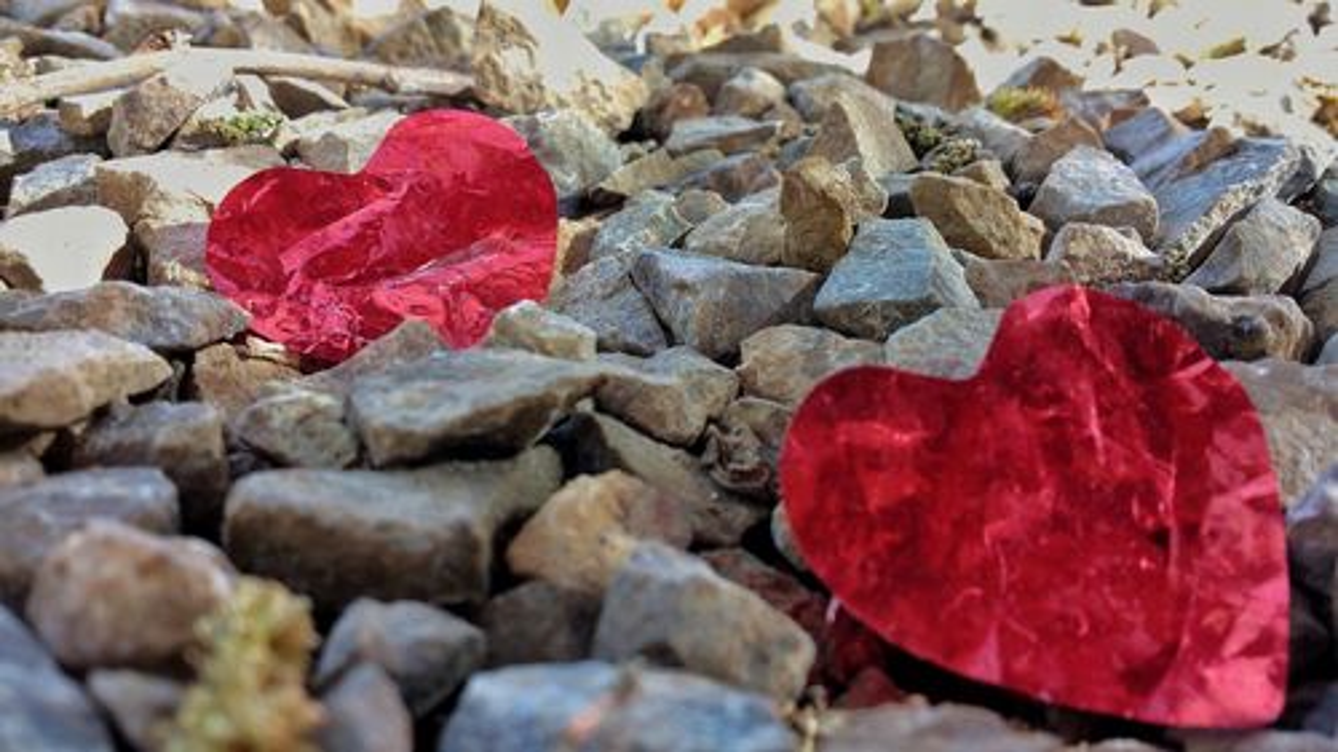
[request] The flat stone at (384, 528) — how long is it (m)?
[reply] around 0.034 meters
[request] Can you estimate how wide the crinkled red heart at (1061, 517) actually is (m)?
[reply] around 0.044 meters
[request] how wide the green moss at (250, 675) is (m)?
[reply] around 0.012 meters
[request] Need the farther of the green moss at (250, 675) and the crinkled red heart at (1061, 517) from the camera.
[reply] the crinkled red heart
